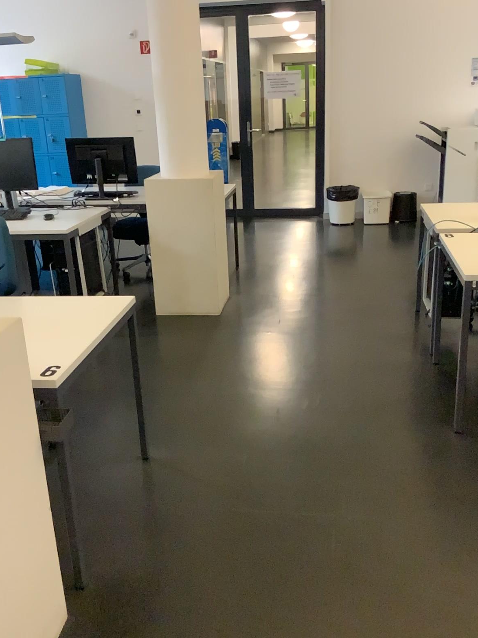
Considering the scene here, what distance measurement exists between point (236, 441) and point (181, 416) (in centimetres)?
37

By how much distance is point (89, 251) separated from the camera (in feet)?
14.9

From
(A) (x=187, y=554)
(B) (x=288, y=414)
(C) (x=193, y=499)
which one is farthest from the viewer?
(B) (x=288, y=414)

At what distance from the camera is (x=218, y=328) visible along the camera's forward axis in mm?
4303

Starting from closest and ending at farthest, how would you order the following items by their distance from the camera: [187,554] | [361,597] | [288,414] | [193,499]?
[361,597]
[187,554]
[193,499]
[288,414]

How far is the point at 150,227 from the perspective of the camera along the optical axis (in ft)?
14.7

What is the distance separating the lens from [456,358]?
116 inches

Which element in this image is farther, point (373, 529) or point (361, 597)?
point (373, 529)

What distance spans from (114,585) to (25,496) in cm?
56

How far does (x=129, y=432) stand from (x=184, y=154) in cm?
210

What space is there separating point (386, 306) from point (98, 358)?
6.64ft

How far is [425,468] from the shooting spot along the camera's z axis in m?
2.64

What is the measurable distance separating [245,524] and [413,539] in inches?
23.0

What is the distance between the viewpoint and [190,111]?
429 cm

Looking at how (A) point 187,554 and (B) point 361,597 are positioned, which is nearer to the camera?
(B) point 361,597

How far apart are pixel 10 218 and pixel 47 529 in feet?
9.16

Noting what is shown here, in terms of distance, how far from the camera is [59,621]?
6.25 feet

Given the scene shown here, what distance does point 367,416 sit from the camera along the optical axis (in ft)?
10.1

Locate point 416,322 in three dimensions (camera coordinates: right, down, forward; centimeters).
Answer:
(113, 2, 415)

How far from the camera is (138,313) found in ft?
14.8

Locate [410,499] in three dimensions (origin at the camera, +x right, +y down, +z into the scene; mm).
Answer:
(642, 675, 2454)

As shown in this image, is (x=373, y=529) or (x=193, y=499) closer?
(x=373, y=529)

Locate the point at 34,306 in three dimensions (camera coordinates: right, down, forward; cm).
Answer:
(-77, -5, 246)
